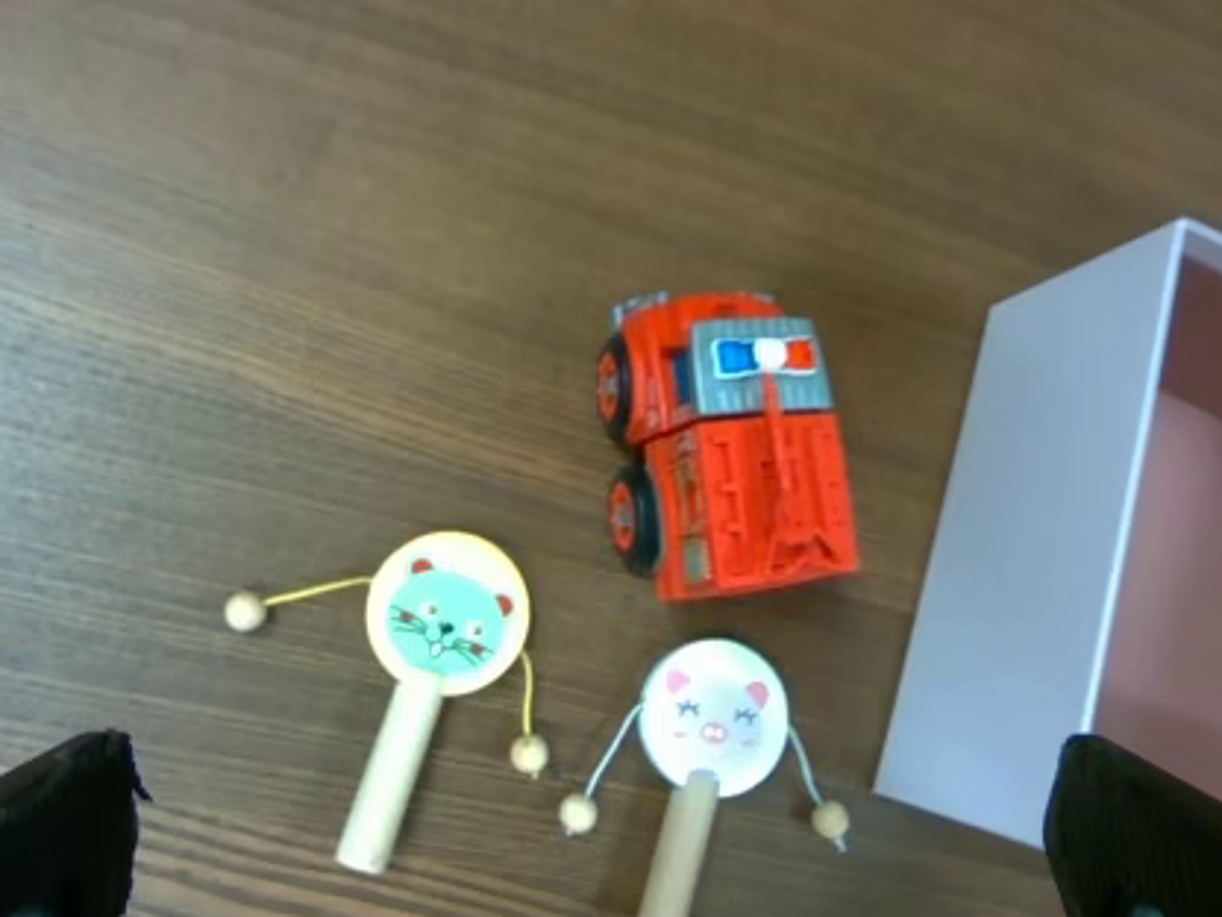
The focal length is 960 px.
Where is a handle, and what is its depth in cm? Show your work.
Position in the image: (377, 809)
Endpoints: (359, 868), (422, 678)
Span in pixels = sqrt((422 - 359)^2 + (868 - 678)^2) = 200 px
Physical span ≈ 5.5 cm
Distance = focal length * physical span / span in pixels = 960 * 5.5 / 200 = 26.4 cm
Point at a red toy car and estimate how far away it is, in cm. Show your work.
Position in the image: (729, 501)
Endpoints: (703, 295), (740, 592)
Span in pixels = sqrt((740 - 703)^2 + (592 - 295)^2) = 299 px
Physical span ≈ 8.9 cm
Distance = focal length * physical span / span in pixels = 960 * 8.9 / 299 = 28.6 cm
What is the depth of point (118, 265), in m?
0.299
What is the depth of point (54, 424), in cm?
28.6
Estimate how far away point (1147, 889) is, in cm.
7.9
